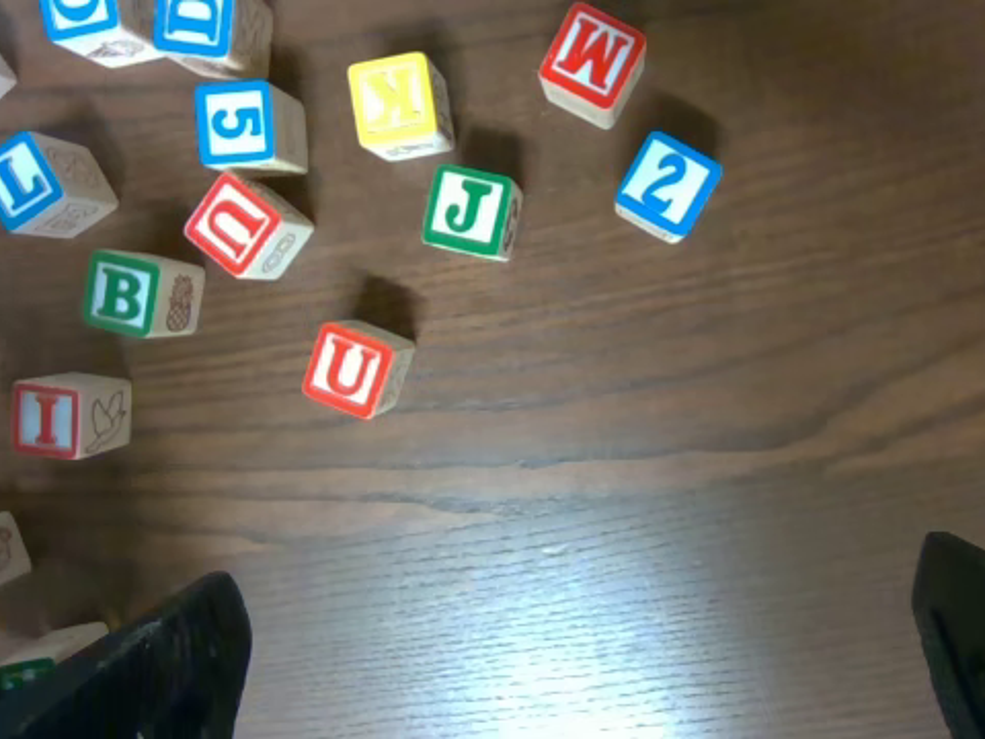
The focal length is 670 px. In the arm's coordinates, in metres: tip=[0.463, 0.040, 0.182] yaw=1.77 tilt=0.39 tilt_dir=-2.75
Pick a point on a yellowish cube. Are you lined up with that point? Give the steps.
Yellowish cube: at (397, 83)
Spot straight below the gripper: (594, 427)
Gap right in the picture ≈ -0.073 m
Gap up in the picture ≈ 0.131 m
Picture right, in the arm's axes = (cos(yaw), sin(yaw)) = (cos(1.77), sin(1.77)) = (-0.198, 0.980)
Picture up, in the arm's axes = (-sin(yaw), cos(yaw)) = (-0.980, -0.198)
Move = gap right × picture right + gap up × picture up = -0.073 × (-0.198, 0.980) + 0.131 × (-0.980, -0.198) = (-0.114, -0.097) m
New position = tip + move = (0.463, 0.040) + (-0.114, -0.097) = (0.349, -0.057) m
Distance to move = √((-0.114)² + (-0.097)²) = 0.150 m
Lined up (within 0.02 m)? 0.150 ≥ 0.02, so no
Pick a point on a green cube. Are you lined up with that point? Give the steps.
Green cube: at (475, 204)
Spot straight below the gripper: (594, 427)
Gap right in the picture ≈ -0.044 m
Gap up in the picture ≈ 0.086 m
Picture right, in the arm's axes = (cos(yaw), sin(yaw)) = (cos(1.77), sin(1.77)) = (-0.198, 0.980)
Picture up, in the arm's axes = (-sin(yaw), cos(yaw)) = (-0.980, -0.198)
Move = gap right × picture right + gap up × picture up = -0.044 × (-0.198, 0.980) + 0.086 × (-0.980, -0.198) = (-0.076, -0.060) m
New position = tip + move = (0.463, 0.040) + (-0.076, -0.060) = (0.387, -0.020) m
Distance to move = √((-0.076)² + (-0.060)²) = 0.097 m
Lined up (within 0.02 m)? 0.097 ≥ 0.02, so no
